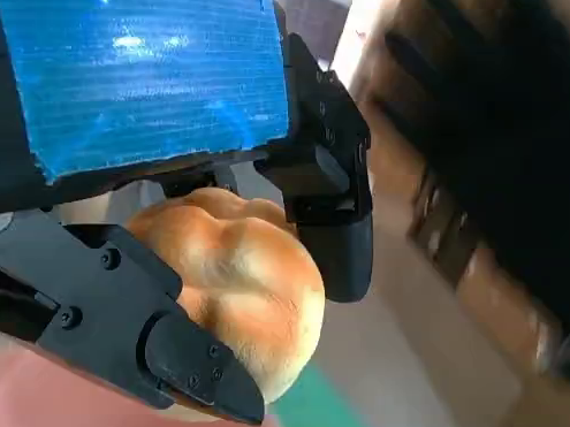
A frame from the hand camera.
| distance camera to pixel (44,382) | 0.8 ft |
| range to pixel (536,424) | 4.7 ft |
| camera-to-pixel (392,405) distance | 5.4 ft |
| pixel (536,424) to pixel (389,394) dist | 1.6 ft |
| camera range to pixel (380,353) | 6.4 ft |
